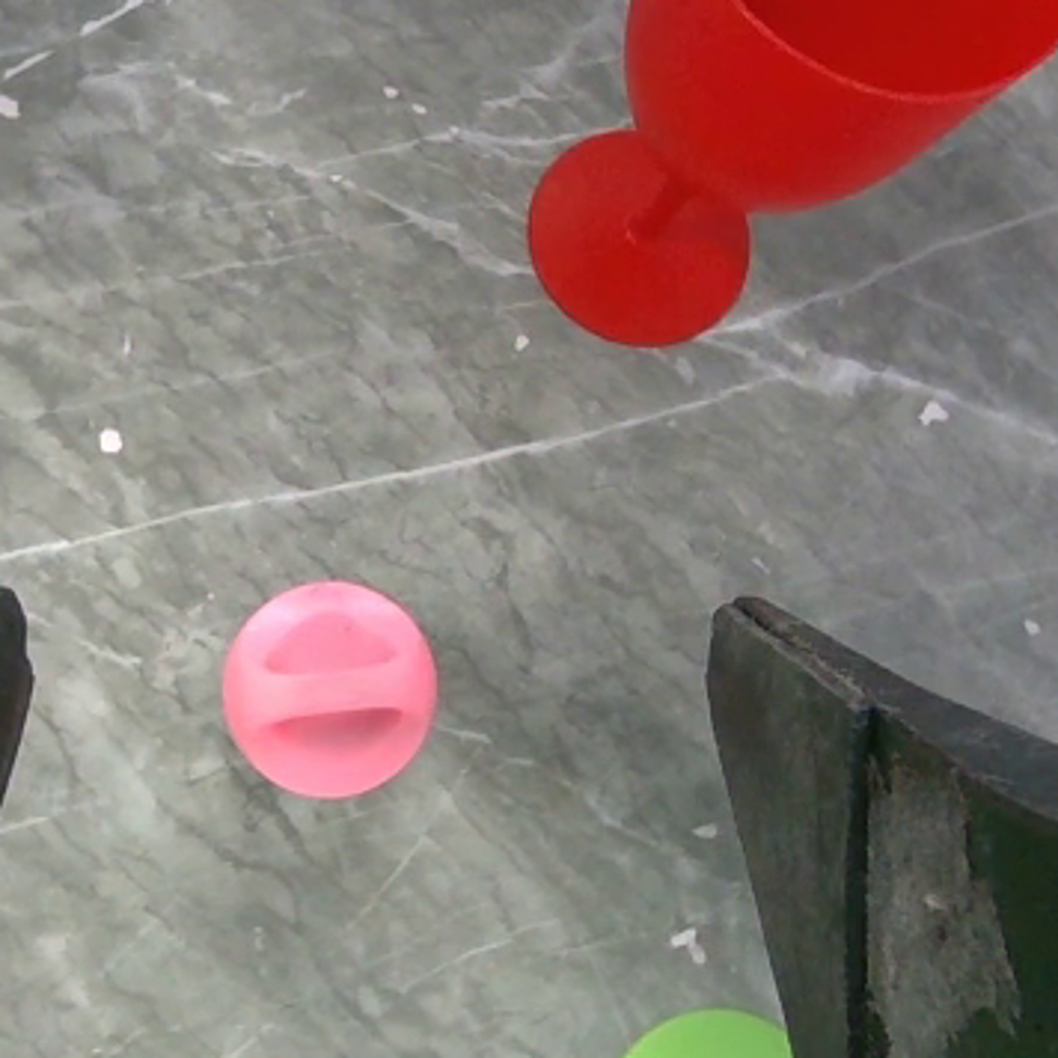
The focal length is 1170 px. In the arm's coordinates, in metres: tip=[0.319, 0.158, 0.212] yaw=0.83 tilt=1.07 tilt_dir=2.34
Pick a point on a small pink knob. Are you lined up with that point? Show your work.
Small pink knob: pixel (325, 670)
Where the gripper would land if lowered vertically: (347, 636)
Error right in the picture ~ -0.005 m
Error up in the picture ~ -0.006 m
Picture right, in the arm's axes = (cos(yaw), sin(yaw)) = (cos(0.83), sin(0.83)) = (0.675, 0.738)
Picture up, in the arm's axes = (-sin(yaw), cos(yaw)) = (-0.738, 0.675)
Move = error right * picture right + error up * picture up = -0.005 * (0.675, 0.738) + (-0.006) * (-0.738, 0.675) = (0.001, -0.008) m
Goal = tip + move = (0.319, 0.158) + (0.001, -0.008) = (0.320, 0.150) m
Distance to move = sqrt(0.001**2 + (-0.008)**2) = 0.008 m
Lined up (within 0.02 m)? 0.008 < 0.02, so yes
